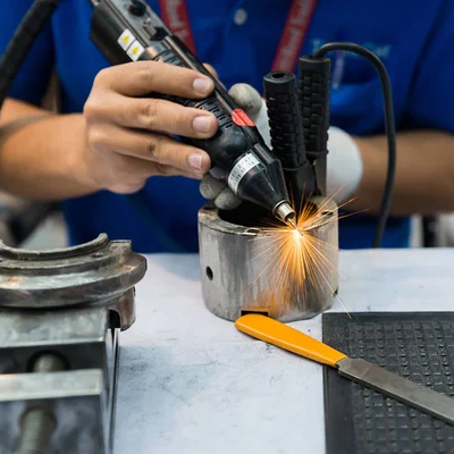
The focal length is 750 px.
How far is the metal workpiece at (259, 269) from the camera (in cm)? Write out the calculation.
Endpoints: (199, 259), (338, 259)
Actual size ≈ 12.6 cm
Apparent size = 338 − 199 = 139 px
Depth = focal length × actual size / apparent size = 750 × 12.6 / 139 = 68.0 cm
